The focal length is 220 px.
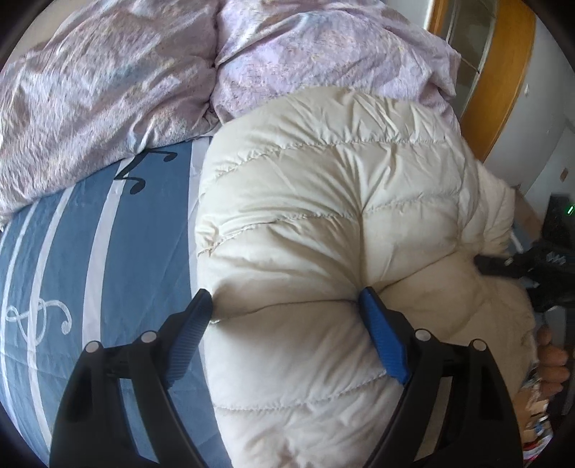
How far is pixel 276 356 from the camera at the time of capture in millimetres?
84

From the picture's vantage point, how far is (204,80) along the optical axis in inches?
10.81

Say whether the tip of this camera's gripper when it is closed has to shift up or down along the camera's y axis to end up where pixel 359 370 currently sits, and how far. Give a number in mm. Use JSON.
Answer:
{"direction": "down", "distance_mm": 23}

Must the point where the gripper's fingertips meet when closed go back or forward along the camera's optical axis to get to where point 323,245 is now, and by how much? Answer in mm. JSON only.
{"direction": "back", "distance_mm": 24}

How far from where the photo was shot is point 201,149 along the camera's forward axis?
301 millimetres

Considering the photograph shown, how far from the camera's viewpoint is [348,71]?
269 mm

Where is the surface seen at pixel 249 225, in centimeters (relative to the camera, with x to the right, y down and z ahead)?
(-1.9, -0.5, 11.2)

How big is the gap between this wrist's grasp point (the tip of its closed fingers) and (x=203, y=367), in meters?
0.085

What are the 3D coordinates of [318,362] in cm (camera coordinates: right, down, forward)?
(1.3, 5.2, 8.1)

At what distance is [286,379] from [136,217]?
0.242 meters

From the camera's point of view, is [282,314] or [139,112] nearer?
[282,314]

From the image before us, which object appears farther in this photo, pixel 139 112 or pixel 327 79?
pixel 327 79

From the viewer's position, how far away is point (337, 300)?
4.17 inches

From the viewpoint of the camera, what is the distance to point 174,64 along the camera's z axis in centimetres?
22.7

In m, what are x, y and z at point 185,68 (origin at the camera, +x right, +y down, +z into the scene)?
(-0.157, -0.259, 0.244)

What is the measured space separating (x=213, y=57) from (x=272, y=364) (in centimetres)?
42.3

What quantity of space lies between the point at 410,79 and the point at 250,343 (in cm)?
43.7

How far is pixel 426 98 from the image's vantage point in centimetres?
31.0

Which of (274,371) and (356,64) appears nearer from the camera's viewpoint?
(274,371)

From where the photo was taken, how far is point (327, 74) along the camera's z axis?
272 millimetres

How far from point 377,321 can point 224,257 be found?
0.081 meters

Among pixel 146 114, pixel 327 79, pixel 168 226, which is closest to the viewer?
pixel 168 226

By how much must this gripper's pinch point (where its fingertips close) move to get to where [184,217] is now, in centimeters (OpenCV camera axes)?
(-11.1, -5.4, 9.4)

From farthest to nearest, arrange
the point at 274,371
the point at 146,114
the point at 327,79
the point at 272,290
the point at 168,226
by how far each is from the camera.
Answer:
the point at 327,79
the point at 146,114
the point at 168,226
the point at 272,290
the point at 274,371

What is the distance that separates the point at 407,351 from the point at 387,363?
0.037 ft

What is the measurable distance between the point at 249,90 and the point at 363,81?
185 mm

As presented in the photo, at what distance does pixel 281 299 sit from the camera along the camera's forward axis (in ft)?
0.327
